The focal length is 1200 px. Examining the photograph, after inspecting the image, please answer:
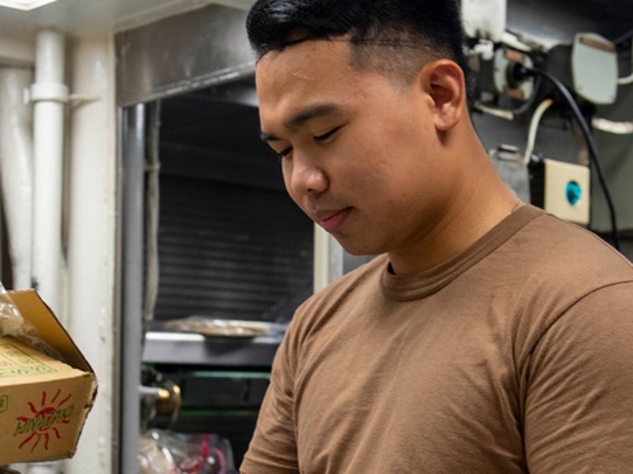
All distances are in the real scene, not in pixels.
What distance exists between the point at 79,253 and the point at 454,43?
1.53m

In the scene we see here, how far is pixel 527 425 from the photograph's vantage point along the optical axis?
126 centimetres

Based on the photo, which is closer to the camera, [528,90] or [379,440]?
[379,440]

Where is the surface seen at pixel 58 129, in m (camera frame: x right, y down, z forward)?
(-0.59, -0.25, 2.78)

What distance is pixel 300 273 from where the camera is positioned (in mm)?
4286

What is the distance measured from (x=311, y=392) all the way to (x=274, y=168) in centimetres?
262

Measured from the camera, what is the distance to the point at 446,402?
4.33 ft

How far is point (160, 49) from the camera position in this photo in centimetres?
284

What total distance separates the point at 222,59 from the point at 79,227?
20.2 inches

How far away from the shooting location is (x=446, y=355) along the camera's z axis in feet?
4.44

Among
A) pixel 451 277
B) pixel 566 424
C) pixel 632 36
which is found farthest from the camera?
pixel 632 36

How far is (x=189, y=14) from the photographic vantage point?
2.85 meters

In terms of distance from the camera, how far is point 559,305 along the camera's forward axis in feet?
4.15

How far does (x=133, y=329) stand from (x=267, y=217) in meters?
1.42

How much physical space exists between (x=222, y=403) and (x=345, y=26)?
2526 mm

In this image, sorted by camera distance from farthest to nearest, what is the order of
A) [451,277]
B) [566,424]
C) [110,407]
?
[110,407]
[451,277]
[566,424]

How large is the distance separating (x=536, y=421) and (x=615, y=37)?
7.50 ft

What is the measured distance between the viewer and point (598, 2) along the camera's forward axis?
3.24 meters

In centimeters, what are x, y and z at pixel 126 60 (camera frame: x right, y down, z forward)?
(-46, -42, 292)

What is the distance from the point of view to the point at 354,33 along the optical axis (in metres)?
1.38

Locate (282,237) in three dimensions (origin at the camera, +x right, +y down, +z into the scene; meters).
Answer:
(-0.12, 0.00, 4.25)

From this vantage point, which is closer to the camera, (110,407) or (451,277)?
(451,277)

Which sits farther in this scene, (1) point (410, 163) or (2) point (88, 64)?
(2) point (88, 64)
